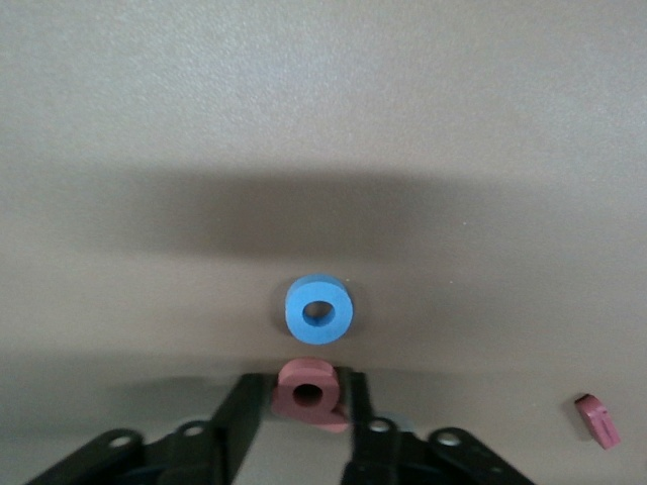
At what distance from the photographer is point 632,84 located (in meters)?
0.14

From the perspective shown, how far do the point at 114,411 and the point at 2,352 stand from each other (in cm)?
4.5

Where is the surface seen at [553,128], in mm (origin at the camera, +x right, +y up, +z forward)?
(82, 43, 140)

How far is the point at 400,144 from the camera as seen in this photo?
136 millimetres

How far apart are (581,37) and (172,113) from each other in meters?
0.14

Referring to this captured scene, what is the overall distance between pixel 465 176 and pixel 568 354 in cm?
9.4

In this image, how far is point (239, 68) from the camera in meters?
0.12

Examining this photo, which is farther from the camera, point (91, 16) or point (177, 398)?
point (177, 398)

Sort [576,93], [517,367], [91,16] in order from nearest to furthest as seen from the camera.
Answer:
[91,16] → [576,93] → [517,367]

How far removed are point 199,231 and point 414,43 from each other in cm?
9.6

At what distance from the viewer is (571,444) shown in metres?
0.18

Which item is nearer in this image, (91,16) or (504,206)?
(91,16)

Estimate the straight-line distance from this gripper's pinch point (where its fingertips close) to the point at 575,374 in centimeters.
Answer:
12.1

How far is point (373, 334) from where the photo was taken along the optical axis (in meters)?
0.15

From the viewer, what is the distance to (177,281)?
5.53 inches

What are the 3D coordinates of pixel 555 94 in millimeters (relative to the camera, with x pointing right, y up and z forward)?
(80, 54, 136)

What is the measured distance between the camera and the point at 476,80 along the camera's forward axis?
0.434ft

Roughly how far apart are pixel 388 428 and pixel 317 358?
0.153 ft

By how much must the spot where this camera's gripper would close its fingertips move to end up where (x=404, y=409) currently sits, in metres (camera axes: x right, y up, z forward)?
(0.044, -0.007, 0.002)

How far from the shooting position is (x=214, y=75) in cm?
12.4

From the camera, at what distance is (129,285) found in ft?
0.46

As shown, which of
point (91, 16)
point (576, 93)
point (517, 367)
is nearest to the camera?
point (91, 16)

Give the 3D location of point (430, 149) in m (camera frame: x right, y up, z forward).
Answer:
(0.036, 0.034, 0.137)

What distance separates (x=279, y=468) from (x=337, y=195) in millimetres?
120

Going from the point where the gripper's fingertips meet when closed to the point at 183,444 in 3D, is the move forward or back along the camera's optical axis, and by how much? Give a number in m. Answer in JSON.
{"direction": "back", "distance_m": 0.056}

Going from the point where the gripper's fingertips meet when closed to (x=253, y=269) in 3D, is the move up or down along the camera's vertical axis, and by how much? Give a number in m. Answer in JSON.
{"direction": "up", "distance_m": 0.054}

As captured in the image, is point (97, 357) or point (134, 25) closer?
point (134, 25)
